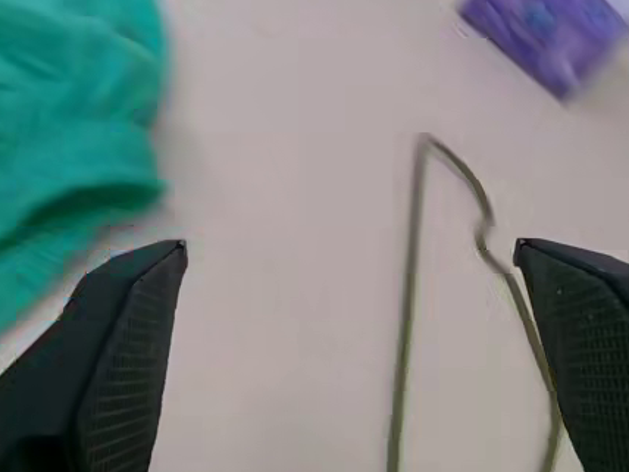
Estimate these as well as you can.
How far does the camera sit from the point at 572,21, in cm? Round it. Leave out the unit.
44
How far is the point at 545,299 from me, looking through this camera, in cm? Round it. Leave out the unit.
10
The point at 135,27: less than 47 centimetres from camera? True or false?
true
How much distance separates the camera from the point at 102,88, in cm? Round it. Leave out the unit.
21
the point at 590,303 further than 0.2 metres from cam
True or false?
false
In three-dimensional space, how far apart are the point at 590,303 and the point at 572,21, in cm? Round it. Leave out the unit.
43
